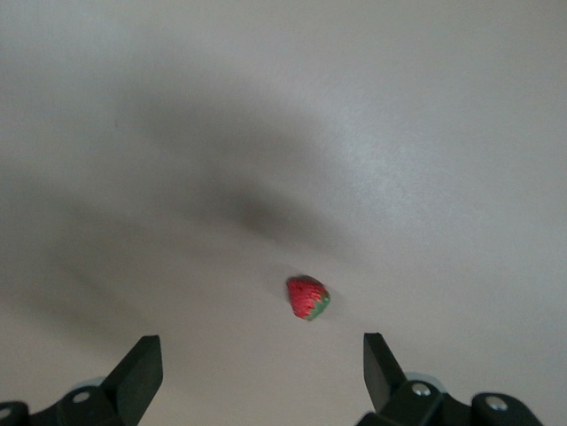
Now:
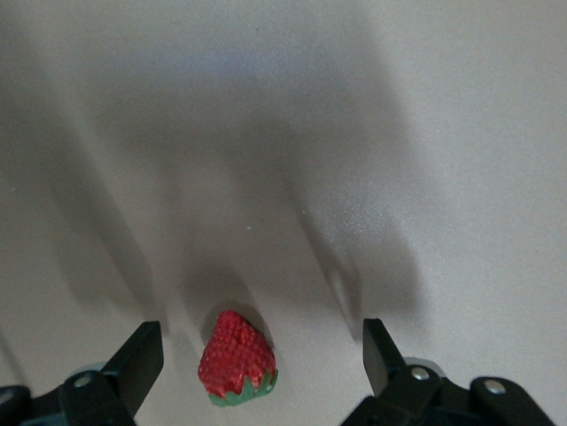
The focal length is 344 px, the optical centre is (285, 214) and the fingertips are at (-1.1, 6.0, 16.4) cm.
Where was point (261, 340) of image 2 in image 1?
[312, 283]
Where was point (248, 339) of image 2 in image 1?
[306, 286]
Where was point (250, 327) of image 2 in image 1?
[303, 282]
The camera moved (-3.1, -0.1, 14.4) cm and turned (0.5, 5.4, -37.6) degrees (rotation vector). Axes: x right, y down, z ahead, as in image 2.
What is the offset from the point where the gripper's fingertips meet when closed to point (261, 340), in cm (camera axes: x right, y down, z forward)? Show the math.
In image 1: (312, 283)
Lens distortion: small
Without the rotation = (312, 283) rotated by (-0.5, -5.4, 37.6) degrees = (233, 278)
Parallax in y = 278 - 340 = -62 px
Pixels from centre = 278 - 214 = 64 px
Depth = (focal length × move down - pixels from centre × move ahead) / parallax = (344 × (-0.1) - 64 × 14.4) / (-62) = (-34.4 - 921.6) / (-62) = -956 / (-62) = 15.4 cm
Right of the camera = (x - centre x) × depth / focal length = (261 - 285) × 15.4 / 344 = -1.1 cm
Down from the camera = (y - centre y) × depth / focal length = (340 - 214) × 15.4 / 344 = 5.6 cm
Offset = (right, down, depth) - fingertips = (-1.1, 5.6, 15.4) - (-1.1, 6.0, 16.4) = (0.0, -0.4, -1.0) cm
Is that point where the fingertips would close? yes
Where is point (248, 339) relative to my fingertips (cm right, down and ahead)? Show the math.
In image 1: (306, 286)
Lens distortion: small
Without the rotation = (306, 286) rotated by (-0.5, -5.4, 37.6) degrees = (226, 277)
Parallax in y = 277 - 339 = -62 px
Pixels from centre = 277 - 214 = 63 px
Depth = (focal length × move down - pixels from centre × move ahead) / parallax = (344 × (-0.1) - 63 × 14.4) / (-62) = (-34.4 - 907.2) / (-62) = -941.6 / (-62) = 15.2 cm
Right of the camera = (x - centre x) × depth / focal length = (248 - 285) × 15.2 / 344 = -1.6 cm
Down from the camera = (y - centre y) × depth / focal length = (339 - 214) × 15.2 / 344 = 5.5 cm
Offset = (right, down, depth) - fingertips = (-1.6, 5.5, 15.2) - (-1.1, 6.0, 16.4) = (-0.5, -0.5, -1.2) cm
Is that point where the fingertips would close? yes
